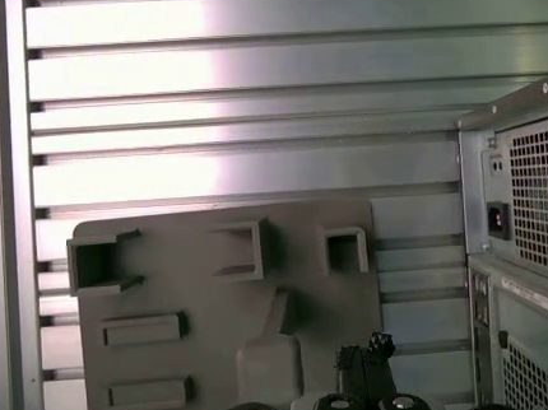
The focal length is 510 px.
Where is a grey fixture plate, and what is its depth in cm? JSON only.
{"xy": [218, 304], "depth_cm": 36.5}
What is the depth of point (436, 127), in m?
0.382
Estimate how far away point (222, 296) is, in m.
0.365
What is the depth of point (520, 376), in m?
0.283
